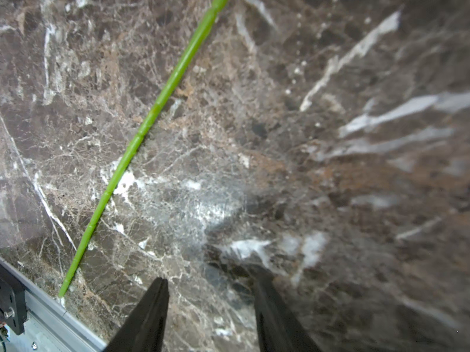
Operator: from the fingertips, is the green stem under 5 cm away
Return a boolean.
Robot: false
